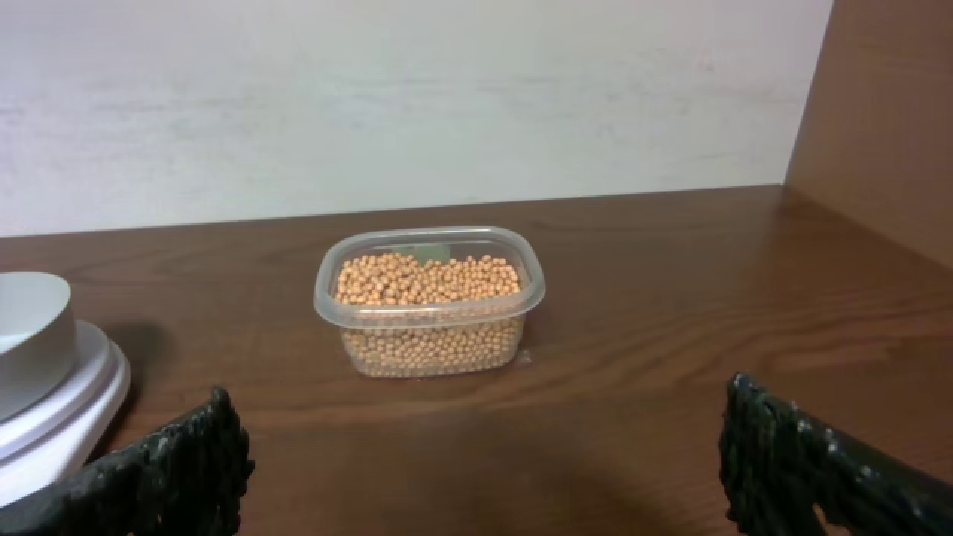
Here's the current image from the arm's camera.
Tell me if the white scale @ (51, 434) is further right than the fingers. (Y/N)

N

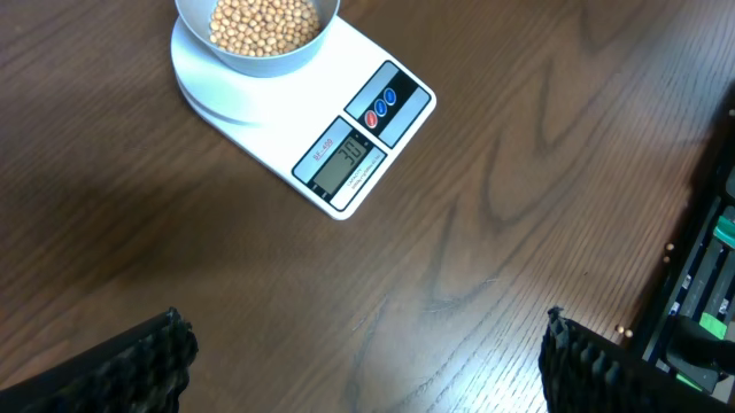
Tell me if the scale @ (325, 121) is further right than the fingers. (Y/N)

N

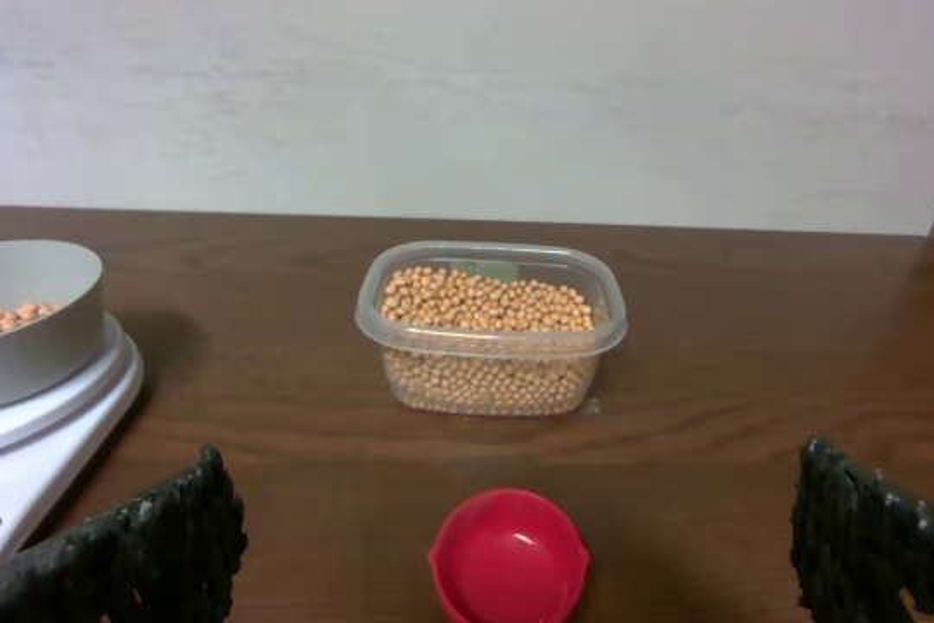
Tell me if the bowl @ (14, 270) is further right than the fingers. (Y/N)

N

